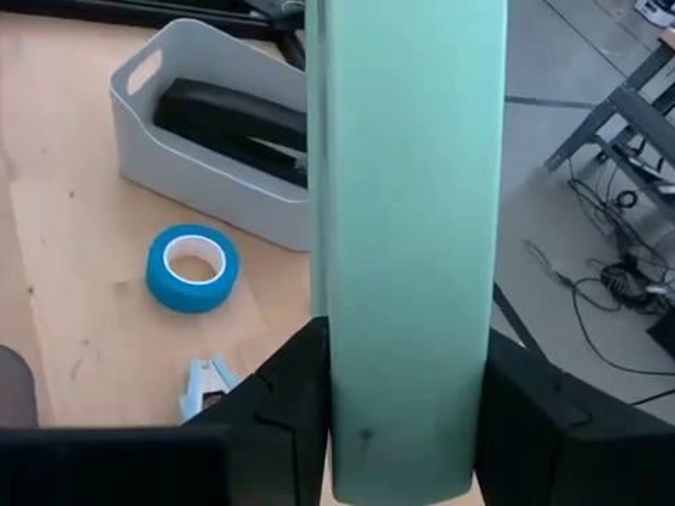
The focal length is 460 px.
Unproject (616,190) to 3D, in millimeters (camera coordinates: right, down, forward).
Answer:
(1675, -375, 2673)

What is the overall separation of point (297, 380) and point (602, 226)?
9.283 ft

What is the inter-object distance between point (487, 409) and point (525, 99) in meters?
3.470

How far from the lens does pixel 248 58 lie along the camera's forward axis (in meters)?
0.406

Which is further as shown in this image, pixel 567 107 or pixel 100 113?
pixel 567 107

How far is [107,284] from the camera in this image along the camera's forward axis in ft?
1.029

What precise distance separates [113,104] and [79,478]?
0.342m

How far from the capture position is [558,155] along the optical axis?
8.743ft

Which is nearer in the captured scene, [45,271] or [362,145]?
[362,145]

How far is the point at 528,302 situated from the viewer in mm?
1838

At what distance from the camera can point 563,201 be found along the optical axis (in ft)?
8.144

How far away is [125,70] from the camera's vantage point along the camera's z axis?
0.333 metres

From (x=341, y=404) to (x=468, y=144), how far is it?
5.0 centimetres

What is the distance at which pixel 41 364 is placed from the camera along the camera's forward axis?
0.270 meters

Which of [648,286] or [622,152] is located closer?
[648,286]

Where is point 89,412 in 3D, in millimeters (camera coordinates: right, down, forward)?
(-144, 93, 264)

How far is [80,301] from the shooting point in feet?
0.985

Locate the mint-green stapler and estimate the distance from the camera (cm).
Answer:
(414, 241), 7.5 cm
